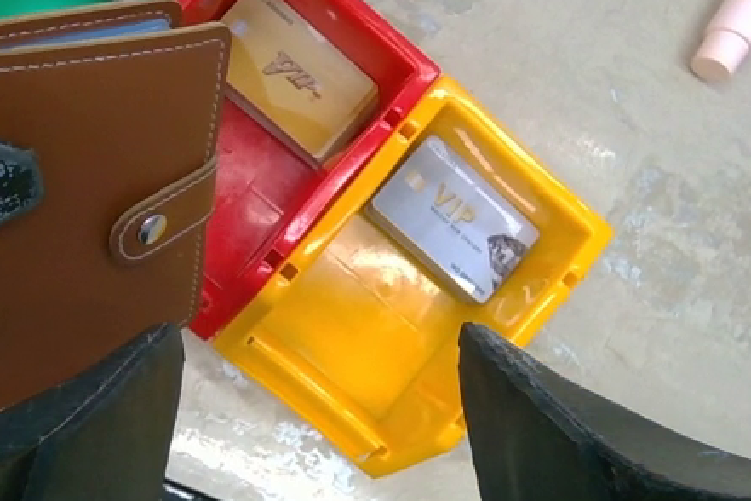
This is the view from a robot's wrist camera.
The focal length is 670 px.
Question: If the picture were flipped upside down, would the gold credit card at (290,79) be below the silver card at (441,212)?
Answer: Yes.

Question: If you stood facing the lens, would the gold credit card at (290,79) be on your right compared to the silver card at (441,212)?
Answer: Yes.

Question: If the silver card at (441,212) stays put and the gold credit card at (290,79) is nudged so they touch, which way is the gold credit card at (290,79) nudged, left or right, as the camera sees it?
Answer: Right.

